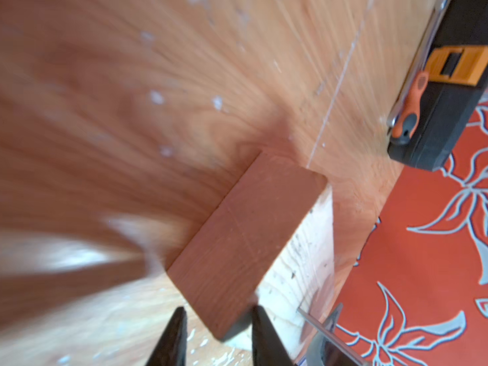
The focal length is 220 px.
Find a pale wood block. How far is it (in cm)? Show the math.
Location: (258, 255)
Opposite edges: (214, 335), (330, 187)
Size in the image = √((330 - 214)² + (335 - 187)²) = 188 px
True size ≈ 7.7 cm
Distance = focal length × true size / size in the image = 220 × 7.7 / 188 = 9.0 cm
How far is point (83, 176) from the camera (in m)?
0.067
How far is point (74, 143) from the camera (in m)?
0.063
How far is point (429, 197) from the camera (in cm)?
60.5
